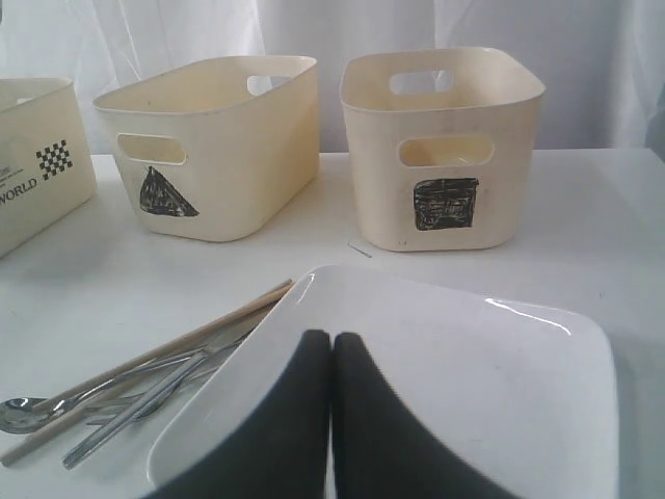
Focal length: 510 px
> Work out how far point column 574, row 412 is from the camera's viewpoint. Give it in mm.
298 mm
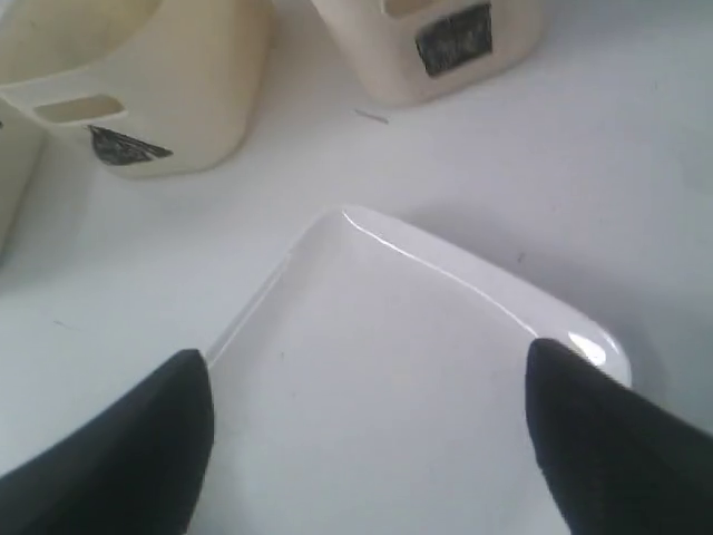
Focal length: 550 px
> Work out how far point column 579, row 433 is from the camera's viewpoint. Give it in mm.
90 mm
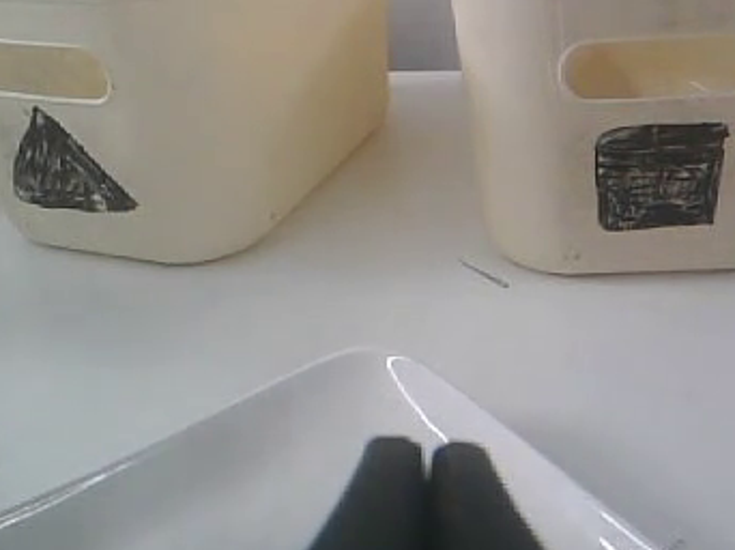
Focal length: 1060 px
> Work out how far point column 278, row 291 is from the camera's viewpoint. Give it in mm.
507 mm
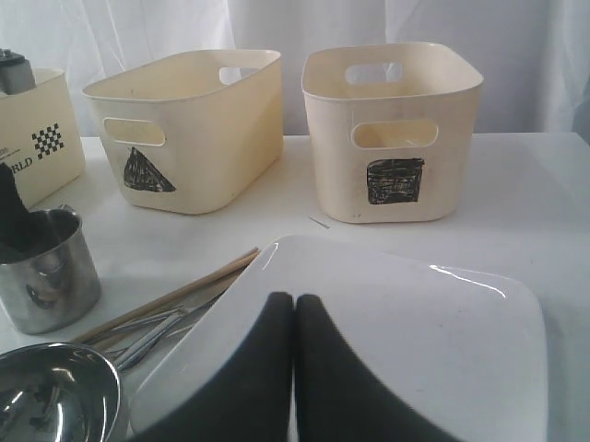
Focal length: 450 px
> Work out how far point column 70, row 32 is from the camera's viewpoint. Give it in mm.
704 mm
